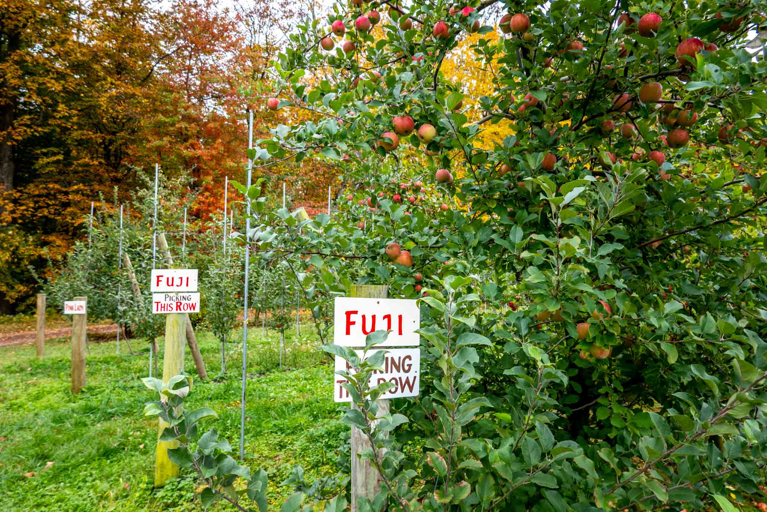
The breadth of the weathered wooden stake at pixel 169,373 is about 0.14 m.
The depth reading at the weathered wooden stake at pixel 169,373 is 3.25 m.
